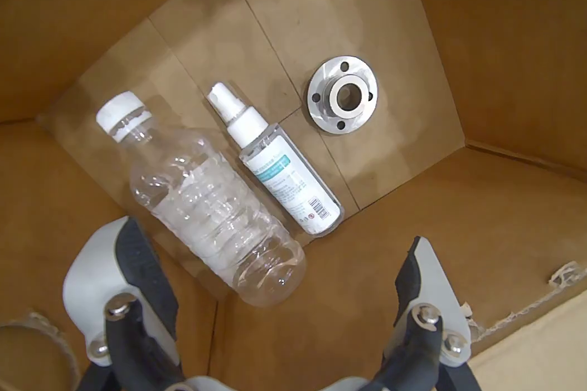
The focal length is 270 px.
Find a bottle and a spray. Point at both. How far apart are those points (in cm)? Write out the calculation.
Bottle: pixel (212, 208), depth: about 19.7 cm
Spray: pixel (281, 171), depth: about 20.1 cm
Difference in the image plane: about 5.9 cm
Depth difference = 20.1 - 19.7 = 0.4 cm
Straight-line distance = sqrt(difference in the image plane^2 + depth difference^2) = sqrt(5.9^2 + 0.4^2) = 5.9 cm
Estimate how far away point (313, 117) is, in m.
0.210
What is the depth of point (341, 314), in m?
0.185
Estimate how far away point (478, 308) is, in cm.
13.7
